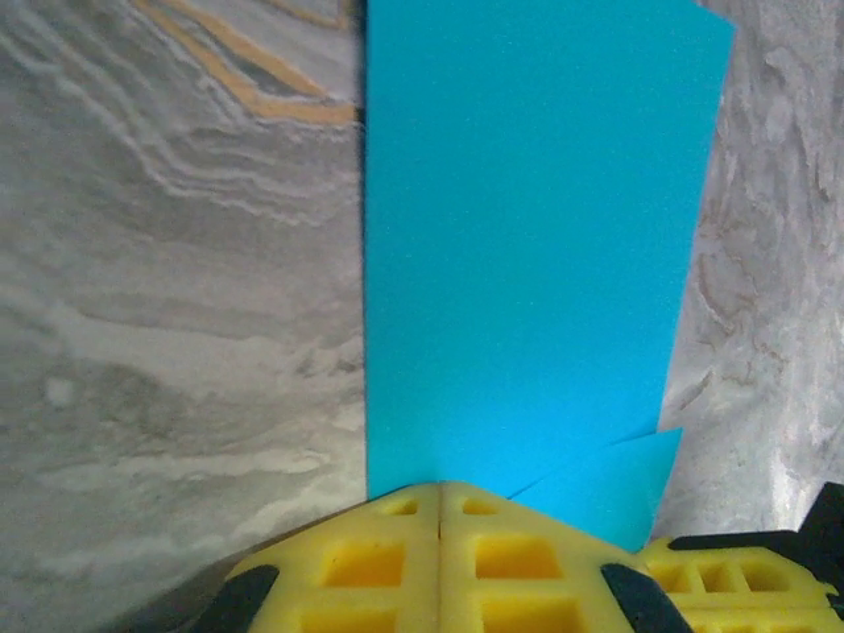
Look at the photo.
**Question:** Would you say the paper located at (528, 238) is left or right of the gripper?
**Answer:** right

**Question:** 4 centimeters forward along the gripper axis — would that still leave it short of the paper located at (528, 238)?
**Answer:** no

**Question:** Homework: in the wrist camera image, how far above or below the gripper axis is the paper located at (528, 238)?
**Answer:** up: 4.4 centimeters

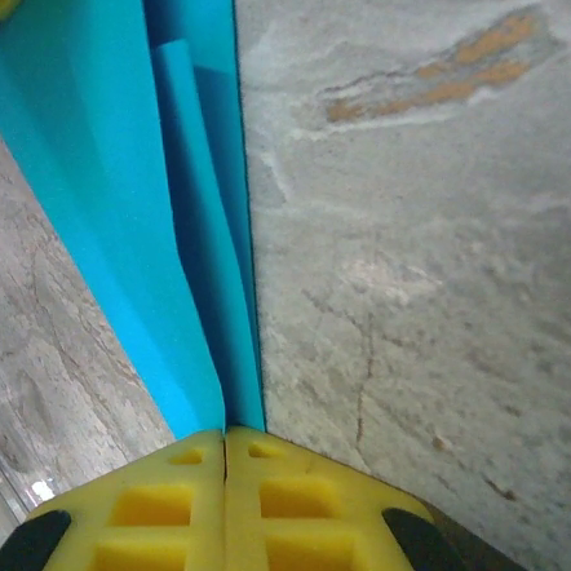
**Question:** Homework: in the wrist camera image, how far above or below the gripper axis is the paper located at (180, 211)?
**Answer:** up: 4.5 centimeters

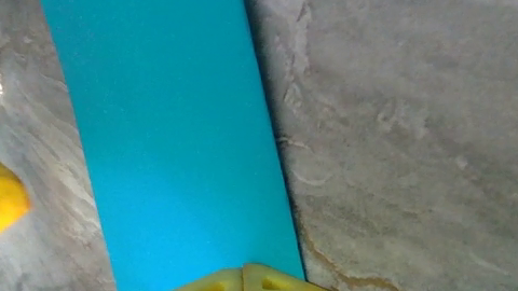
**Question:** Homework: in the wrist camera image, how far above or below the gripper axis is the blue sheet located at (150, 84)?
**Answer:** up: 3.6 centimeters

